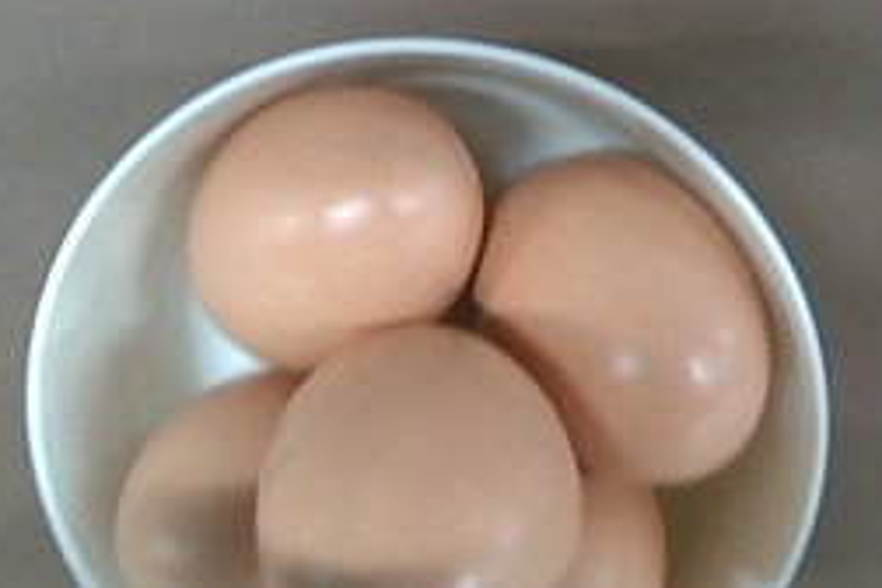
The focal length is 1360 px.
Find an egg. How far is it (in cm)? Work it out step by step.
Location: (341, 204)
Endpoints: (191, 273), (474, 162)
Apparent size = √((474 − 191)² + (273 − 162)²) = 304 px
Physical size ≈ 4.6 cm
Depth = focal length × physical size / apparent size = 1360 × 4.6 / 304 = 20.6 cm
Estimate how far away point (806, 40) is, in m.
0.233
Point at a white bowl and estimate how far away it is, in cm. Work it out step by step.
Location: (124, 351)
Endpoints: (29, 411), (827, 411)
Apparent size = 827 − 29 = 798 px
Physical size ≈ 12.0 cm
Depth = focal length × physical size / apparent size = 1360 × 12.0 / 798 = 20.5 cm
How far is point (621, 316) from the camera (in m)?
0.197
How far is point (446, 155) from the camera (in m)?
0.200
